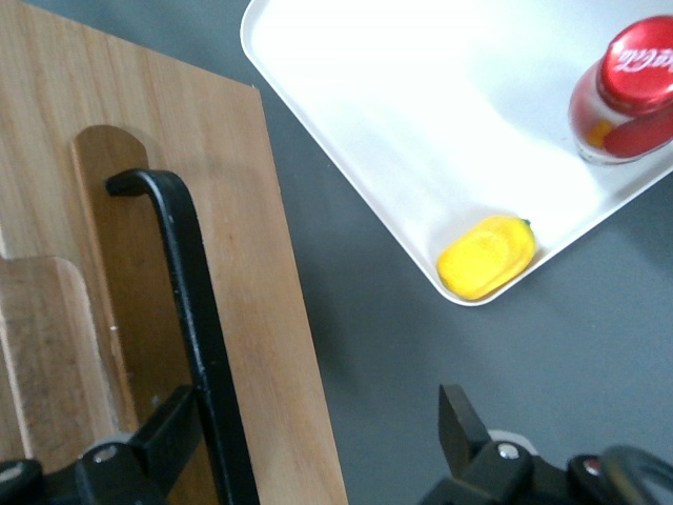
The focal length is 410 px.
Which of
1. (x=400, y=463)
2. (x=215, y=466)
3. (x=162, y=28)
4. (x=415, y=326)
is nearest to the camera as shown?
(x=215, y=466)

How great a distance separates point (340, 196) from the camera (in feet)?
1.366

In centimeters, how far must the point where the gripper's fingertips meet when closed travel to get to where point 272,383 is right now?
5.5

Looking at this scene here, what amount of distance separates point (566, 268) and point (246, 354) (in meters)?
0.266

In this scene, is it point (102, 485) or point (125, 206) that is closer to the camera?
point (102, 485)

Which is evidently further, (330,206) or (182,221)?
(330,206)

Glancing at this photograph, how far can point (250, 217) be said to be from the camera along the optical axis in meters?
0.218

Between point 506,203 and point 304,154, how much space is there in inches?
8.25

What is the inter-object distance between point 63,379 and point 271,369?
94mm

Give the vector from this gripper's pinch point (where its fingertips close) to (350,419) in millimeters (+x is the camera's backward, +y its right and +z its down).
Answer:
(-291, 20, 130)

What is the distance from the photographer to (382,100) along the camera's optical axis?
1.249 ft

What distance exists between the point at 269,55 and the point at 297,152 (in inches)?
4.33

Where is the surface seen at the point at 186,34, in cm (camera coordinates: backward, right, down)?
(-49.2, -18.9, -26.8)

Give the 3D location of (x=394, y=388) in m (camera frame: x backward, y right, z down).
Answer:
(-0.415, 0.055, 0.139)

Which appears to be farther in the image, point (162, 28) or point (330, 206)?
point (162, 28)

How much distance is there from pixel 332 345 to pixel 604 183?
294mm

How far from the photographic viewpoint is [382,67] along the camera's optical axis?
1.236 ft

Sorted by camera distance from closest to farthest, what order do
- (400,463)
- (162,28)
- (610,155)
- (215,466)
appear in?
(215,466)
(610,155)
(400,463)
(162,28)

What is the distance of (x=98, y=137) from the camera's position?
0.154 metres

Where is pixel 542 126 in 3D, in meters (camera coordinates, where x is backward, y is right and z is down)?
(-0.320, 0.160, -0.101)

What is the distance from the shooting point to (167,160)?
0.181 m

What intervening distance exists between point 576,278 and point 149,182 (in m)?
0.318

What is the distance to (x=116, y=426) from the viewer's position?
13.8 centimetres

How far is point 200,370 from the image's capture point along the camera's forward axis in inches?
5.13

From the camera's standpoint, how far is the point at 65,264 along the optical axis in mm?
137

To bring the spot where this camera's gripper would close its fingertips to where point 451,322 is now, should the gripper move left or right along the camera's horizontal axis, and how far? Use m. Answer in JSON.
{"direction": "right", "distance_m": 0.113}

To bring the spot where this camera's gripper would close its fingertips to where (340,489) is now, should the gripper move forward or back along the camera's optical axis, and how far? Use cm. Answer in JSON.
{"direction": "forward", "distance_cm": 7.0}
